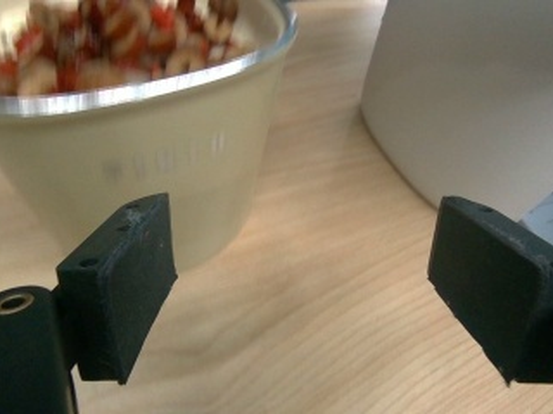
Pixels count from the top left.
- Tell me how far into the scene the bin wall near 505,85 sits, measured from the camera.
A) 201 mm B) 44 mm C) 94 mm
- A) 201 mm
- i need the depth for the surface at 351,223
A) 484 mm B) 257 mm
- B) 257 mm
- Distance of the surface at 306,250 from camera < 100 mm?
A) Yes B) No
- B) No
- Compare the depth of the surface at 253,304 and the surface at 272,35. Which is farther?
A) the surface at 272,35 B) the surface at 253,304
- B) the surface at 253,304
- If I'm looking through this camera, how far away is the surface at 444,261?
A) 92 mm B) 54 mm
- A) 92 mm
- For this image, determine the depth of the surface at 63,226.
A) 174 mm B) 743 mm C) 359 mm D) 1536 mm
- A) 174 mm
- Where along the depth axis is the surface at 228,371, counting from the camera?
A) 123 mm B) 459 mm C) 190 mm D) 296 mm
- C) 190 mm
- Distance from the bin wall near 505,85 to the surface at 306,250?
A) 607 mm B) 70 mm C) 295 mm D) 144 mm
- D) 144 mm
